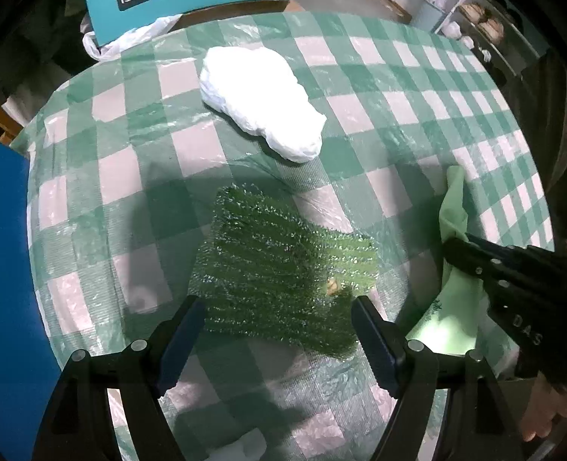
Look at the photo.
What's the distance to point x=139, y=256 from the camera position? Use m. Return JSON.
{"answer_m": 0.116}

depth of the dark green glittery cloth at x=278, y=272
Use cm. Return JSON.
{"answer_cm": 12.8}

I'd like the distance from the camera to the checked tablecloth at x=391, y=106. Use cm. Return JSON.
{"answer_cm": 16.9}

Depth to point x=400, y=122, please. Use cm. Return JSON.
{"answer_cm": 16.9}

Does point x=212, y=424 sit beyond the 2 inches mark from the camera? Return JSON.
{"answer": true}

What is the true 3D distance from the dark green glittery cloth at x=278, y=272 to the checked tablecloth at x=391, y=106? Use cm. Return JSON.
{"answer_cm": 17.2}

